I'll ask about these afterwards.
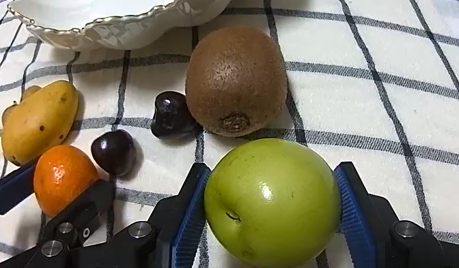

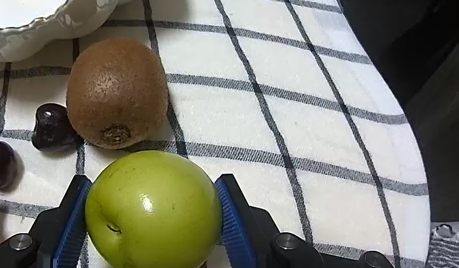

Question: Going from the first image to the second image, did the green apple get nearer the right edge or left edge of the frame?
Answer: left edge

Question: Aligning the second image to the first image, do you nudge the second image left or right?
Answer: right

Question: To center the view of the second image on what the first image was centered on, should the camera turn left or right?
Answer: left

